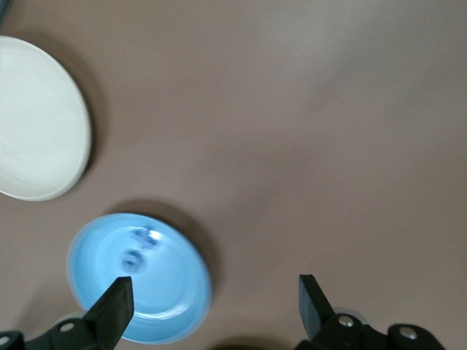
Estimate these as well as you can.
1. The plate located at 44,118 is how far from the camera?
~35.4 centimetres
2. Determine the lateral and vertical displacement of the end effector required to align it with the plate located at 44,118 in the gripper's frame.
left 22.8 centimetres, up 11.0 centimetres
